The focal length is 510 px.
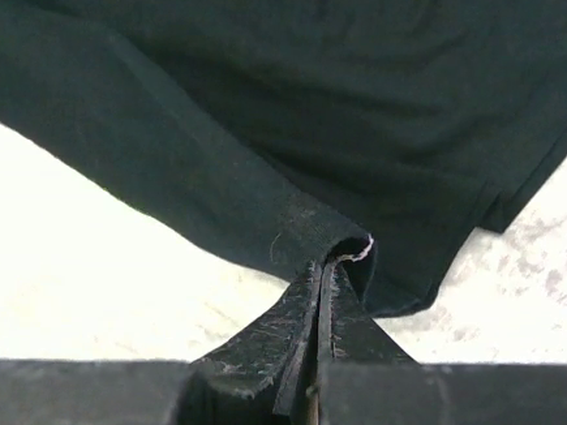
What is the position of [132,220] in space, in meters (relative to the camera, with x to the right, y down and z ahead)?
(-0.102, 0.006, 0.365)

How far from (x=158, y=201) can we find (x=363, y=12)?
0.594 ft

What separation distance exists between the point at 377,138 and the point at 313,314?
24.7 centimetres

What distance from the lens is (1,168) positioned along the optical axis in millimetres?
379

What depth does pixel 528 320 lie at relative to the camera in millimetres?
325

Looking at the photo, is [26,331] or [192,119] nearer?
[192,119]

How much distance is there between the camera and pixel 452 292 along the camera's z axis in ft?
1.092

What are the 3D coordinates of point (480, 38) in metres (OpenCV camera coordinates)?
(0.130, -0.115, 0.324)

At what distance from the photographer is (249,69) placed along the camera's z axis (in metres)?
0.346

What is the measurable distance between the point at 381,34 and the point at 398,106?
49mm

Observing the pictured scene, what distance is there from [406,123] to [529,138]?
0.083m

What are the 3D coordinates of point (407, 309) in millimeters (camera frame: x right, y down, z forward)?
(82, 64, 331)

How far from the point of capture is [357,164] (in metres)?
0.338

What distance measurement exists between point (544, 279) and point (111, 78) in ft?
1.007

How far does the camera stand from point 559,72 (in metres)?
0.317

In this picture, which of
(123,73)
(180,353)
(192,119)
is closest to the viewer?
(192,119)

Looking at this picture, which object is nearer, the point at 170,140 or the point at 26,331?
the point at 170,140

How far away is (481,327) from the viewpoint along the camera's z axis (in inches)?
13.01

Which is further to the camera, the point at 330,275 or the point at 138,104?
the point at 138,104

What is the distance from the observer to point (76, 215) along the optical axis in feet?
1.217

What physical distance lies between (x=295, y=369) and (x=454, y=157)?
0.929ft

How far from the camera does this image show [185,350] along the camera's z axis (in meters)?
0.361

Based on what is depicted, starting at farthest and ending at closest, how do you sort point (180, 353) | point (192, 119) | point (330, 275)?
point (180, 353) > point (192, 119) > point (330, 275)
